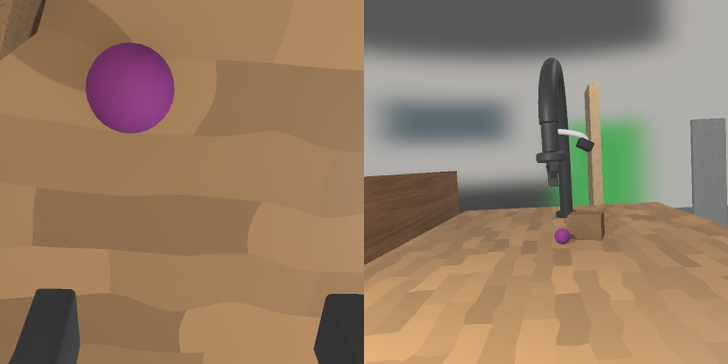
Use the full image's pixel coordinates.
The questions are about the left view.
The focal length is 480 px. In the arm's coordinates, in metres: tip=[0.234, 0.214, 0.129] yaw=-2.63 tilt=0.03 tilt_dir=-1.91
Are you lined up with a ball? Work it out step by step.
Ball: at (130, 88)
Going straight down, the gripper lands at: (174, 116)
Offset right in the picture ≈ -0.022 m
Offset up in the picture ≈ 0.026 m
Picture right, in the arm's axes = (cos(yaw), sin(yaw)) = (cos(-2.63), sin(-2.63)) = (-0.872, -0.490)
Picture up, in the arm's axes = (-sin(yaw), cos(yaw)) = (0.490, -0.872)
Move = offset right × picture right + offset up × picture up = -0.022 × (-0.872, -0.490) + 0.026 × (0.490, -0.872) = (0.032, -0.012) m
Goal = tip + move = (0.234, 0.214) + (0.032, -0.012) = (0.266, 0.202) m
Distance to move = √(0.032² + (-0.012)²) = 0.034 m
Lined up (within 0.02 m)? 0.034 ≥ 0.02, so no
